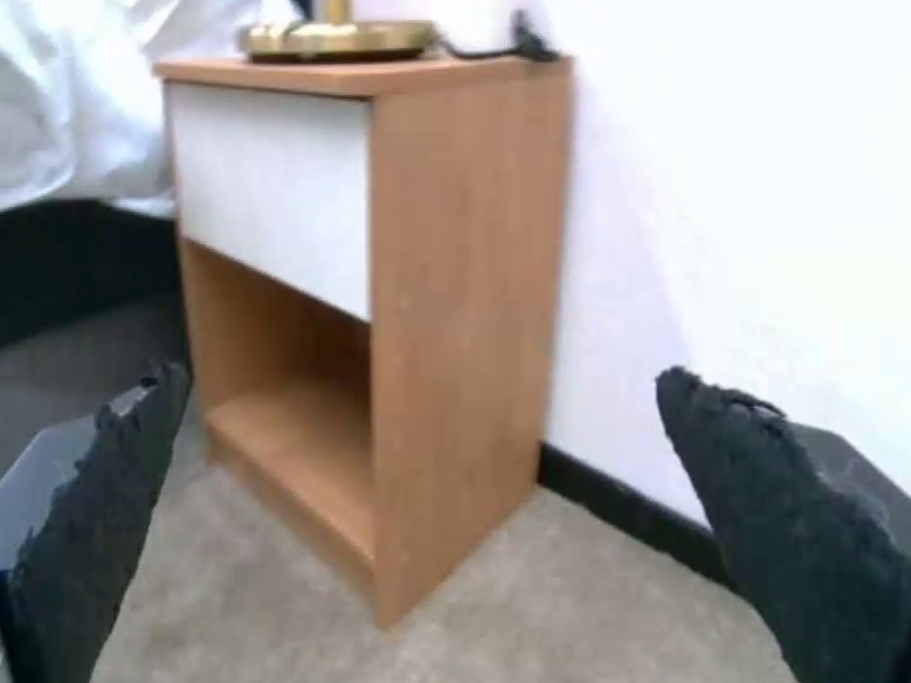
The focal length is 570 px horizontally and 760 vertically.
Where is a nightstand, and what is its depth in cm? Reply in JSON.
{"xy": [375, 294], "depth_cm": 52.1}
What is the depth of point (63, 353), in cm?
85.2
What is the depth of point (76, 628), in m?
0.084
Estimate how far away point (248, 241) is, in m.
0.656
